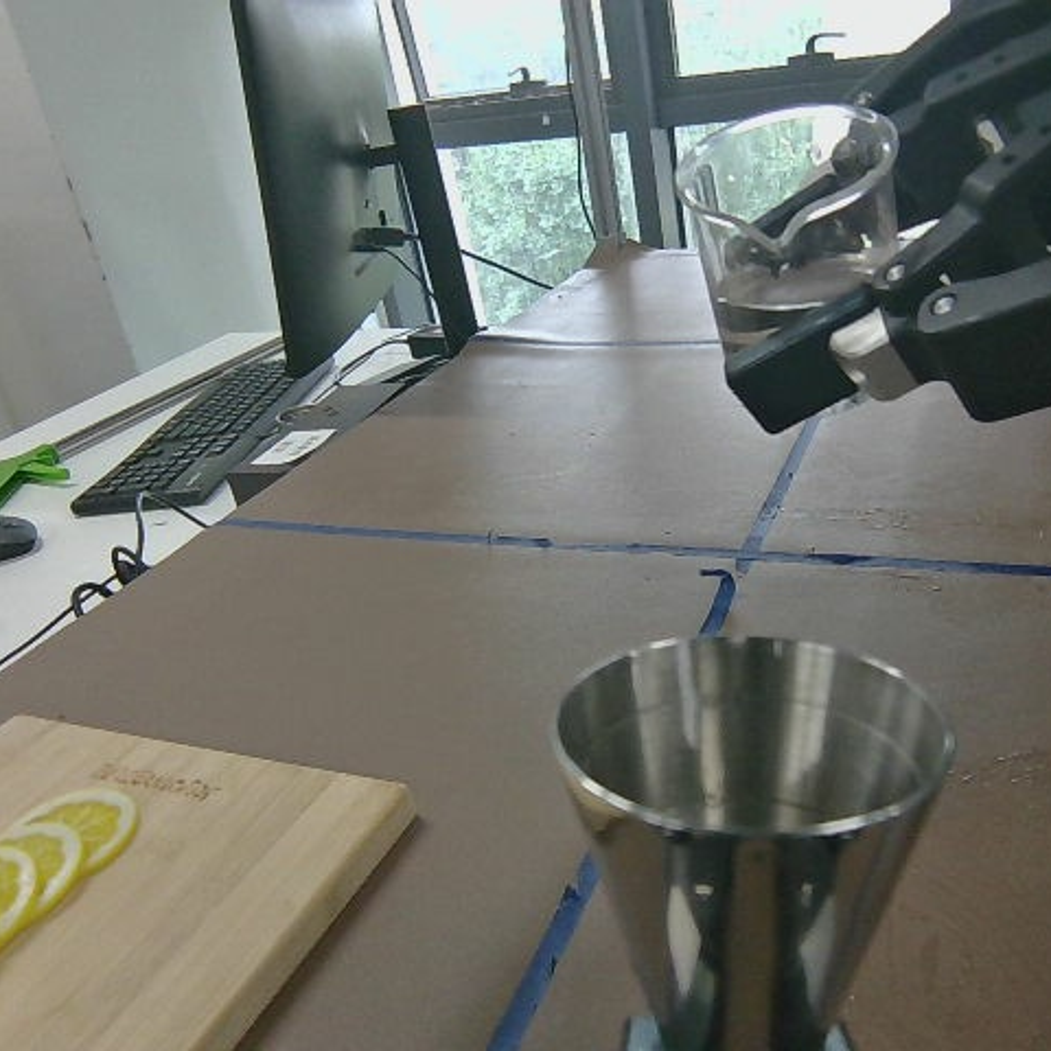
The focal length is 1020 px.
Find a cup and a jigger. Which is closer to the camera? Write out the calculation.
Cup: pixel (784, 191), depth ≈ 23.1 cm
Jigger: pixel (712, 833), depth ≈ 15.4 cm
Compare the depths: 15.4 < 23.1
Closer: jigger
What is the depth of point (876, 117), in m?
0.226
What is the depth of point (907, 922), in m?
0.361
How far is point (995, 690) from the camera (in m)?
0.469
